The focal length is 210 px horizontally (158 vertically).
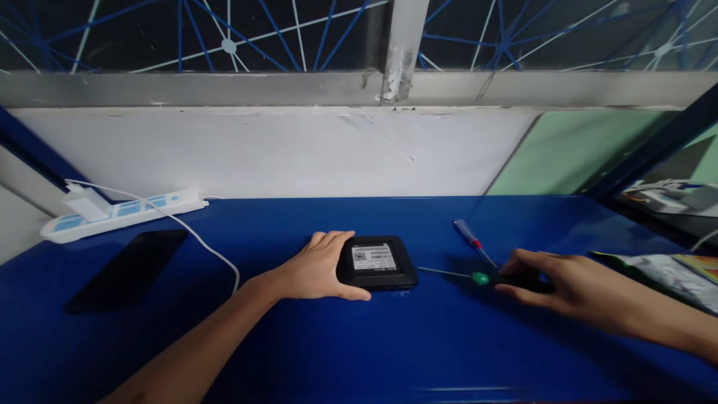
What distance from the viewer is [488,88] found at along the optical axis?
0.454 metres

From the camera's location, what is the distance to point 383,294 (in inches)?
11.00

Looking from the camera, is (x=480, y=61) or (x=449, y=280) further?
(x=480, y=61)

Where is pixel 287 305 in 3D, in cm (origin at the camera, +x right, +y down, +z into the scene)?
(-8.3, 15.8, 23.9)

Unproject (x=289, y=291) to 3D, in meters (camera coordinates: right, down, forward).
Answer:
(-0.078, 0.132, 0.231)

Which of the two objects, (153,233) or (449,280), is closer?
(449,280)

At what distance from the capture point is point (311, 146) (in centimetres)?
40.4

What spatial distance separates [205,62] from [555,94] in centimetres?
67.8

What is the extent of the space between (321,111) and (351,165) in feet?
0.468

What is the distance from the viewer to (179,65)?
34.2cm

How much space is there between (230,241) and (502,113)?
59.1cm

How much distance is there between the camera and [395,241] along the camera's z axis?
0.345 metres

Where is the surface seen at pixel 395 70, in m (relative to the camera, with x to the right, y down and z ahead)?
(0.063, -0.304, 0.377)

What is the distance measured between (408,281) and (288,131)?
37.6 centimetres

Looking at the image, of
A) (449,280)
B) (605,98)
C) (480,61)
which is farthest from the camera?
(605,98)

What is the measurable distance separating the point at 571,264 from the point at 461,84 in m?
0.452

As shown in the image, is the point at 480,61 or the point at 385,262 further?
the point at 480,61

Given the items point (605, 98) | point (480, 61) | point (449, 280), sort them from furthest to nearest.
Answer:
point (605, 98), point (480, 61), point (449, 280)

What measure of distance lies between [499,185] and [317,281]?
0.498 m

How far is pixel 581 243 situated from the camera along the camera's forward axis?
2.240ft

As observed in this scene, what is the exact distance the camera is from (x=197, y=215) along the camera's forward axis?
0.418 meters

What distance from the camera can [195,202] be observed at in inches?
16.52

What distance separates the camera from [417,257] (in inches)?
14.75
